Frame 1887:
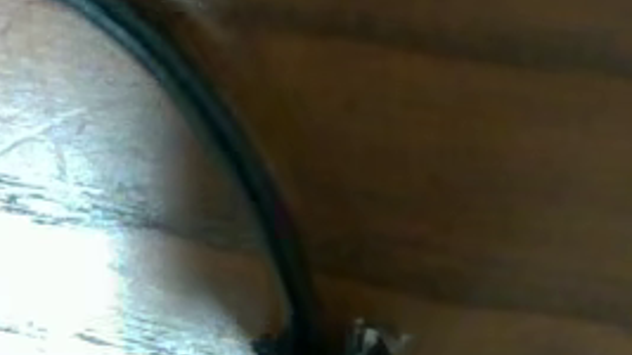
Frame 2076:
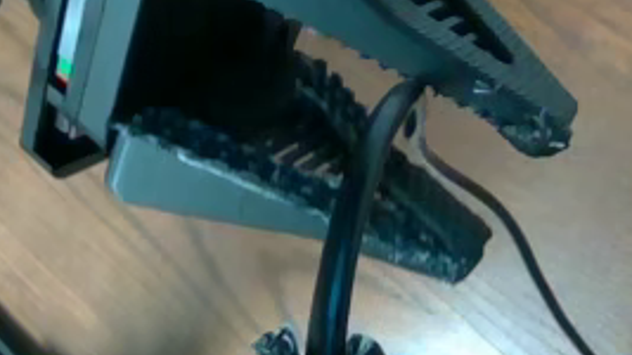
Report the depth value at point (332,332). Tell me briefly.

About 0.094 m.

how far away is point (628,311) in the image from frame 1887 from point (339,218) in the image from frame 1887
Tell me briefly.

Just about 0.038 m.

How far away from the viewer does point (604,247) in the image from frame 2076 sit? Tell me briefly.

About 0.433 m from the camera.

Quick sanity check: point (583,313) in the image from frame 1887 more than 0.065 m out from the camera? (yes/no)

yes

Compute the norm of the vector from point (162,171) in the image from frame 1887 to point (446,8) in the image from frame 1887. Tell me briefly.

I'd say 0.037 m.

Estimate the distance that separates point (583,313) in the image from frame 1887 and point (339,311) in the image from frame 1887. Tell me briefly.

0.030 m or so.

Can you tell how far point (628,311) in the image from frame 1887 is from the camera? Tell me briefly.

Close to 0.096 m.

